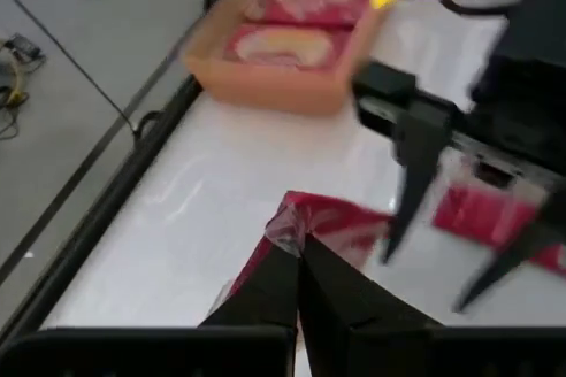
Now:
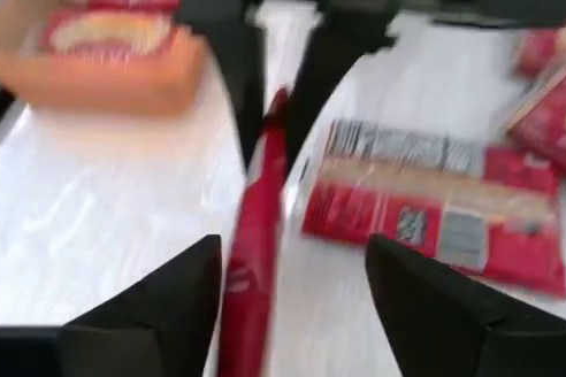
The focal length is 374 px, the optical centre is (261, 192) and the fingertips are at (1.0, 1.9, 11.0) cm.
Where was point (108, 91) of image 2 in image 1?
[280, 94]
